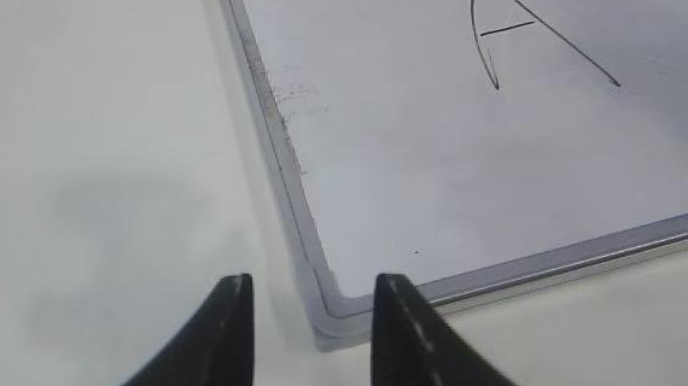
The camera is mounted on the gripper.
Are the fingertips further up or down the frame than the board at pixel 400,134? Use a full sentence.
In the frame, the fingertips appear further down.
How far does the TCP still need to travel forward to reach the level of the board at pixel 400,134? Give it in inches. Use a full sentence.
Counting only the direction the gripper points, the board at pixel 400,134 is ahead of the jaw tips by 10.8 inches.
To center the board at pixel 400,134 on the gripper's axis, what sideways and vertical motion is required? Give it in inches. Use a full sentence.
To line the gripper up with the board at pixel 400,134 in its own frame, it should move 2.4 inches right and 1.9 inches down.
